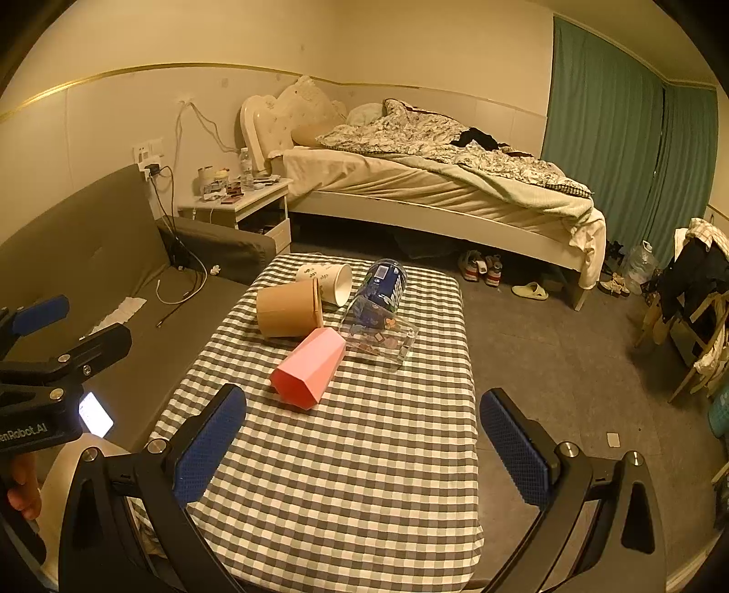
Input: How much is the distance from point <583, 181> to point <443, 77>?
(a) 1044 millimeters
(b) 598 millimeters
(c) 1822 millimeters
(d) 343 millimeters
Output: c
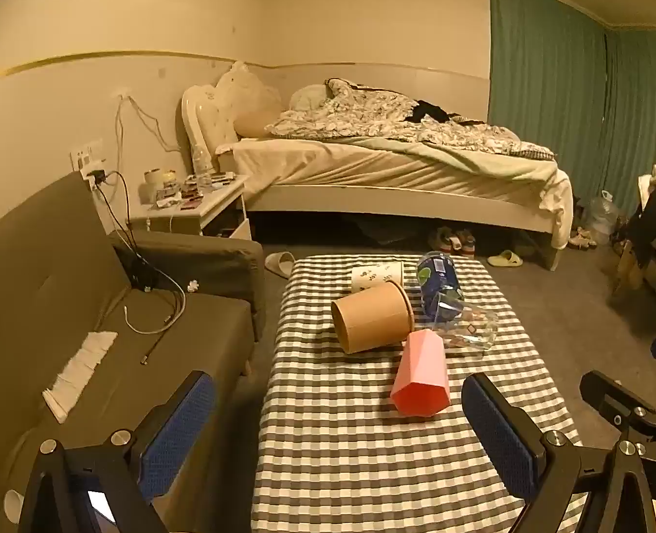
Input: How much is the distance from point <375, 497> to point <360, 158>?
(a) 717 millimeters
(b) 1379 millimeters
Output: b
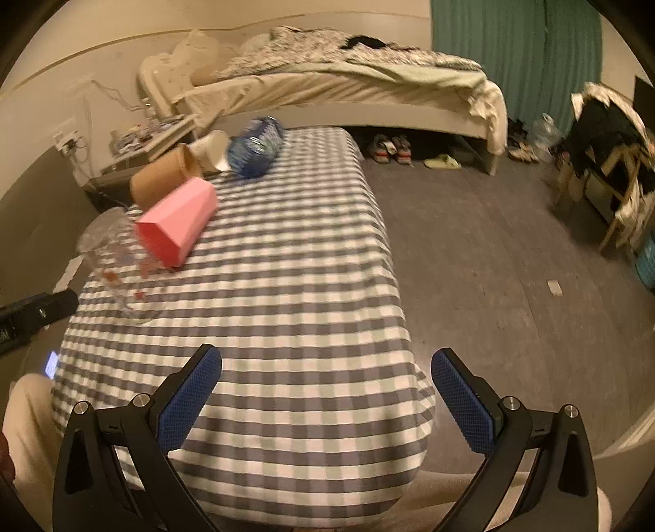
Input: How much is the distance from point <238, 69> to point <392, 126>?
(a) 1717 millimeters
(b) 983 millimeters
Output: b
